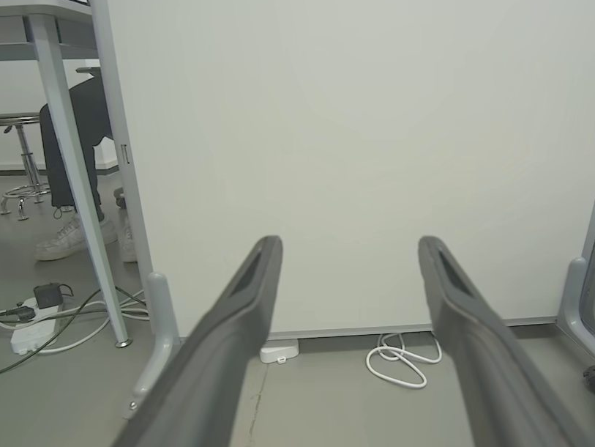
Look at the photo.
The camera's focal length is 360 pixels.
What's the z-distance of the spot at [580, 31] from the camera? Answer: Its depth is about 57.4 cm.
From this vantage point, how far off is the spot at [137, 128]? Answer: Somewhere near 71.3 cm.
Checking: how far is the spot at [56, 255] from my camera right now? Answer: 158.3 cm from the camera.
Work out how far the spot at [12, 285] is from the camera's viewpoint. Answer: The depth is 139.2 cm.
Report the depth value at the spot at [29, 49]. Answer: Approximately 89.8 cm.
